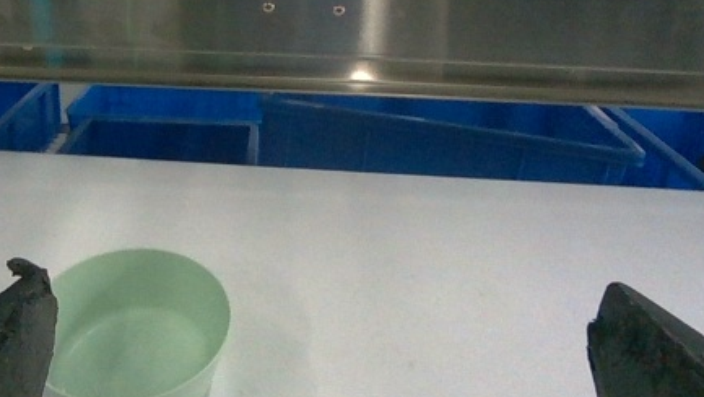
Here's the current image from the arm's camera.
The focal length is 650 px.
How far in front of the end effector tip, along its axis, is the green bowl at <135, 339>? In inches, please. 8.8 in from the fingertips.
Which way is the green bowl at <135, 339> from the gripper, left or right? That's left.
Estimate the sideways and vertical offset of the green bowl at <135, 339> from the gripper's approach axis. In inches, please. Shift 3.9 in to the left and 9.7 in down.
